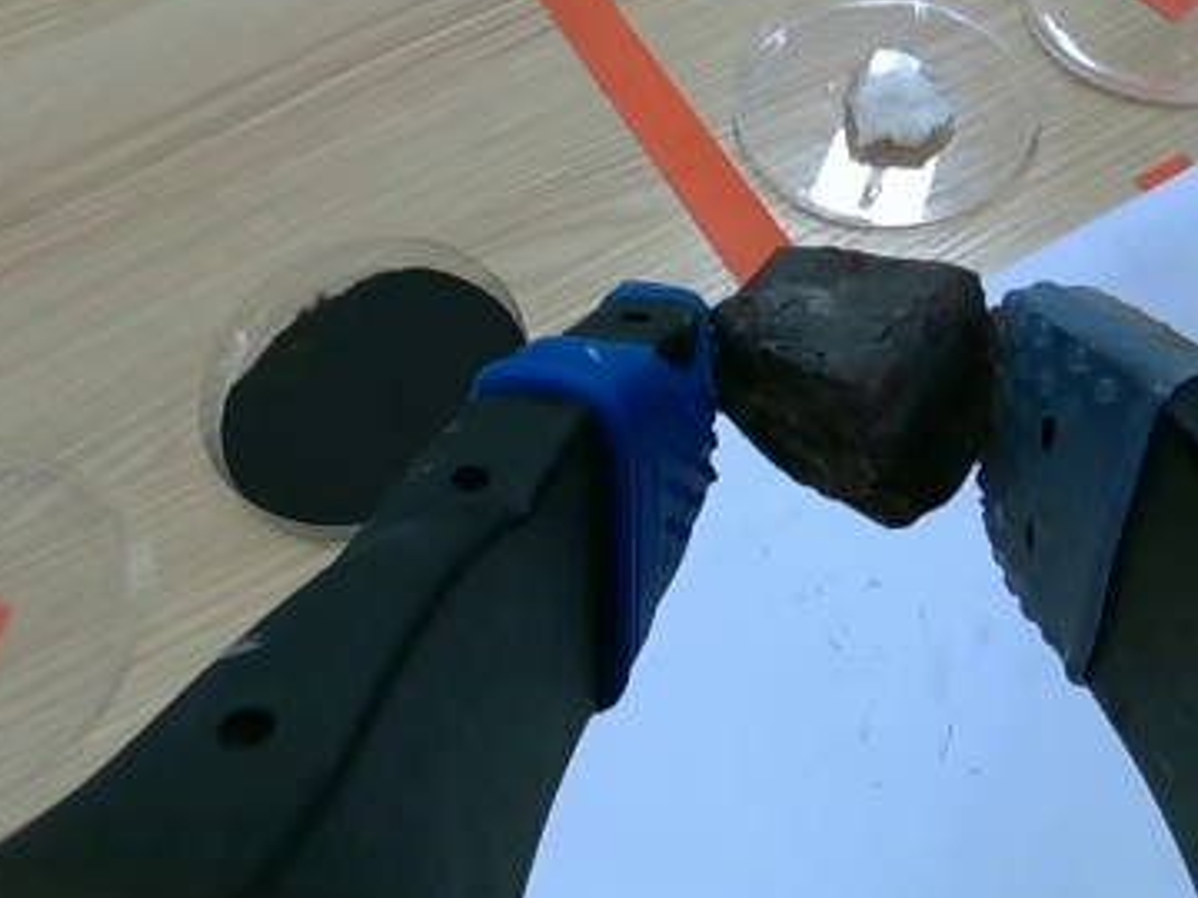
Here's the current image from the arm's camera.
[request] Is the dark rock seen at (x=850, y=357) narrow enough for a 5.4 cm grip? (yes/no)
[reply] yes
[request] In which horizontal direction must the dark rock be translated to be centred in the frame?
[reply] left
